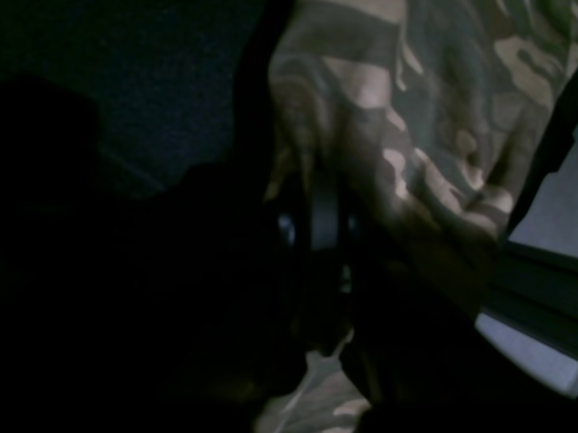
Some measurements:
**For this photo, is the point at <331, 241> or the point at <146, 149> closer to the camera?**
That's the point at <331, 241>.

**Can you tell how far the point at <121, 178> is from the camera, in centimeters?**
Approximately 12.4 centimeters.

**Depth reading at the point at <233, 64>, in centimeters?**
Estimated at 12.8 centimeters.

